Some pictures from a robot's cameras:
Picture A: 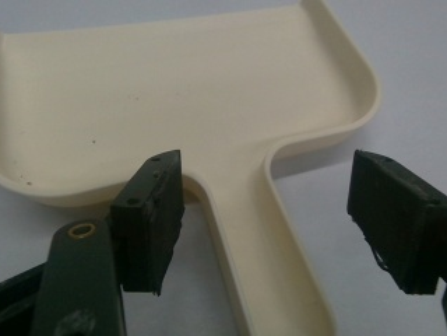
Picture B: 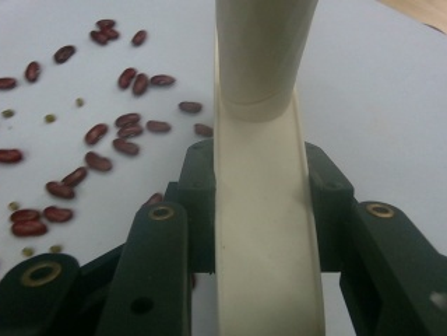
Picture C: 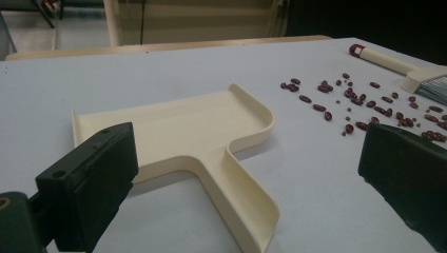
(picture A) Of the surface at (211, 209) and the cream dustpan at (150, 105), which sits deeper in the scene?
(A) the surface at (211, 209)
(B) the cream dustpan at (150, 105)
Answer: B
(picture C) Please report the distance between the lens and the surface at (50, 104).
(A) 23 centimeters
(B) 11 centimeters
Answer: A
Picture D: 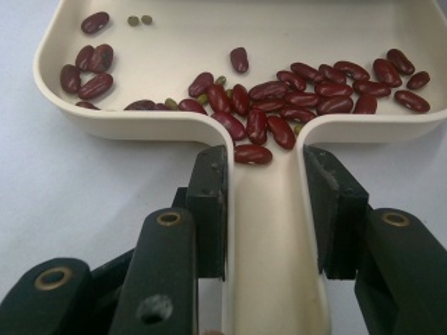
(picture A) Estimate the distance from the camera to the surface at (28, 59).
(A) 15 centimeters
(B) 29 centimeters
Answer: A
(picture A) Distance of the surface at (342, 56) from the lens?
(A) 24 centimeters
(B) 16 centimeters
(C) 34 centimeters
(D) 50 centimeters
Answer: B
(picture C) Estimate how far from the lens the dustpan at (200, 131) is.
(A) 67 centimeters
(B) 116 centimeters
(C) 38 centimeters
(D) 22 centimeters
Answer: D
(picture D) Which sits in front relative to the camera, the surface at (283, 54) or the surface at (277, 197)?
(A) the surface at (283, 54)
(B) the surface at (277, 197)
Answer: B
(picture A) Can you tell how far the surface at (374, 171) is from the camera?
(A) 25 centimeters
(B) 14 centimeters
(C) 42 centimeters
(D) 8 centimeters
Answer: D
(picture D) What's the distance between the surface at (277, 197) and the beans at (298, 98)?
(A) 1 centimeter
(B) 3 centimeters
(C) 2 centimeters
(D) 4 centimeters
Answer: D
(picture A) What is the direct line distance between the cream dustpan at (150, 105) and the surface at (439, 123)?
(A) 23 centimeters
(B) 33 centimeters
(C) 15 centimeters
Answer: C
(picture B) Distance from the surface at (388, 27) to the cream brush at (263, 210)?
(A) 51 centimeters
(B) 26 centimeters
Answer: B
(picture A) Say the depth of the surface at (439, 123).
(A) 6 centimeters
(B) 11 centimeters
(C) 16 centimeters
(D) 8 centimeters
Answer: C
